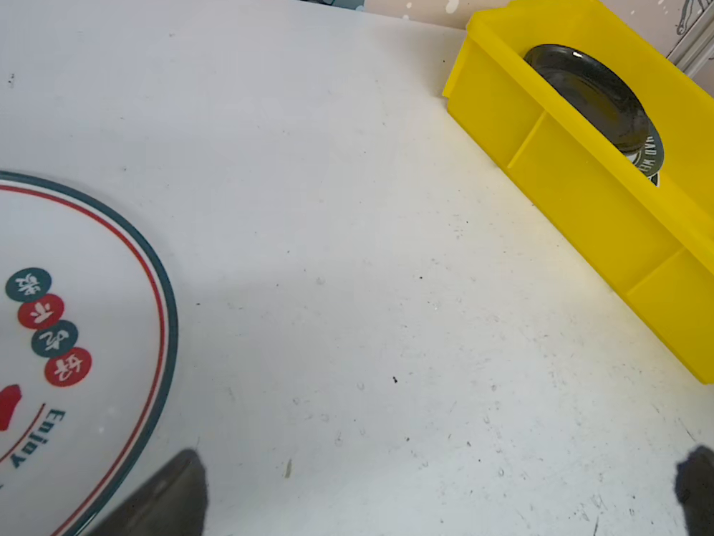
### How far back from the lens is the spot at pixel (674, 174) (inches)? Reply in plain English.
The range from the camera to the spot at pixel (674, 174) is 20 in.

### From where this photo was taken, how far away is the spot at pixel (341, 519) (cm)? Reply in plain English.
Along the camera's viewing axis, the spot at pixel (341, 519) is 27 cm out.

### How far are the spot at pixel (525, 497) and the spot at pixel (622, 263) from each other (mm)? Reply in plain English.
The estimated distance from the spot at pixel (622, 263) to the spot at pixel (525, 497) is 196 mm.

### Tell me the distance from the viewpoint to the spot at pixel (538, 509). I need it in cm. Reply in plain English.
Looking through the camera, the spot at pixel (538, 509) is about 30 cm away.

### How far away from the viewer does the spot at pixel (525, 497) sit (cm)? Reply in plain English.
The z-distance from the camera to the spot at pixel (525, 497) is 30 cm.

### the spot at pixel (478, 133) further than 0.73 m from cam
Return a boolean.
false

